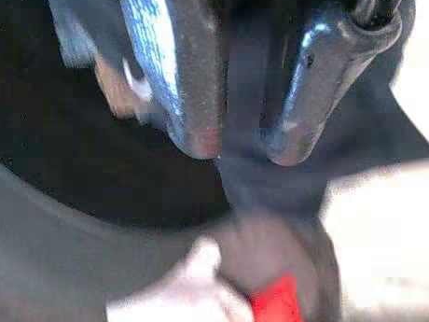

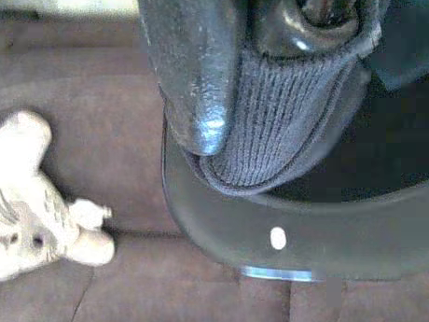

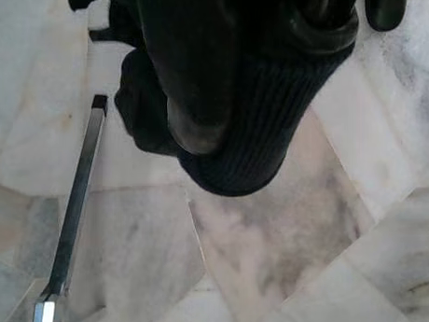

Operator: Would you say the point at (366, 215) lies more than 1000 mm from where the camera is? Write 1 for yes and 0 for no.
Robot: 0
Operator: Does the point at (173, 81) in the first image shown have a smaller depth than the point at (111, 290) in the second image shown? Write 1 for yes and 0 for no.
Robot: 1
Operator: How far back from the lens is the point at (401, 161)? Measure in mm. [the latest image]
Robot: 741
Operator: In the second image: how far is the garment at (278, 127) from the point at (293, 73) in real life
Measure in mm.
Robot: 13
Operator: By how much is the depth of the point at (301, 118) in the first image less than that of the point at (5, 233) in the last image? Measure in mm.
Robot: 648
